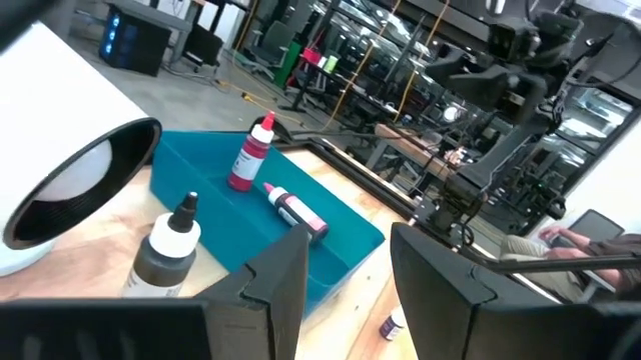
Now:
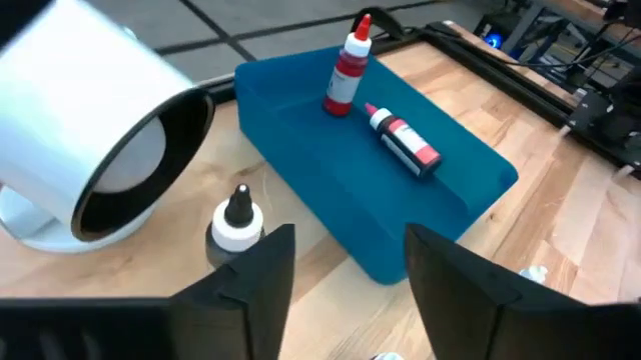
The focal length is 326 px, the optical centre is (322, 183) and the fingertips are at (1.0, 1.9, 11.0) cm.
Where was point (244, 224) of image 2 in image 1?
[187, 229]
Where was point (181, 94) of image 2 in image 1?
[138, 120]
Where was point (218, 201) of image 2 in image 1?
[125, 247]
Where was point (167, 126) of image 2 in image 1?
[114, 150]
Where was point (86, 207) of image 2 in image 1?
[26, 211]
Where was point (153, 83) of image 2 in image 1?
[115, 110]
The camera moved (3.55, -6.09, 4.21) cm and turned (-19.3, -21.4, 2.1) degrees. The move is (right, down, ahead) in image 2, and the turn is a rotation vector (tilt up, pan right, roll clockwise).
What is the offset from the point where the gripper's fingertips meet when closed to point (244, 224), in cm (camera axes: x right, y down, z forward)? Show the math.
In image 1: (187, 229)
Lens distortion: small
Corrected for the turn = (187, 229) rotated by (19.3, 21.4, -2.1) degrees = (316, 120)
Disparity in y = 120 − 224 = -104 px
Pixels from centre = 120 − 183 = -63 px
Depth = (focal length × move down − pixels from centre × move ahead) / disparity = (326 × (-6.09) − (-63) × 4.21) / (-104) = (-1985.34 − (-265.23)) / (-104) = -1720.11 / (-104) = 16.5 cm
Right of the camera = (x − centre x) × depth / focal length = (244 − 322) × 16.5 / 326 = -3.9 cm
Down from the camera = (y − centre y) × depth / focal length = (224 − 183) × 16.5 / 326 = 2.1 cm
Offset = (right, down, depth) − fingertips = (-3.9, 2.1, 16.5) − (1.0, 1.9, 11.0) = (-4.9, 0.2, 5.5) cm
If I closed now, would that point be between the fingertips? no
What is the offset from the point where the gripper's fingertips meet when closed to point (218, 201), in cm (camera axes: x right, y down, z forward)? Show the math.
In image 1: (125, 247)
Lens distortion: small
Corrected for the turn = (125, 247) rotated by (19.3, 21.4, -2.1) degrees = (268, 138)
Disparity in y = 138 − 201 = -63 px
Pixels from centre = 138 − 183 = -45 px
Depth = (focal length × move down − pixels from centre × move ahead) / disparity = (326 × (-6.09) − (-45) × 4.21) / (-63) = (-1985.34 − (-189.45)) / (-63) = -1795.89 / (-63) = 28.5 cm
Right of the camera = (x − centre x) × depth / focal length = (218 − 322) × 28.5 / 326 = -9.1 cm
Down from the camera = (y − centre y) × depth / focal length = (201 − 183) × 28.5 / 326 = 1.6 cm
Offset = (right, down, depth) − fingertips = (-9.1, 1.6, 28.5) − (1.0, 1.9, 11.0) = (-10.1, -0.3, 17.5) cm
If I closed now, would that point be between the fingertips? no
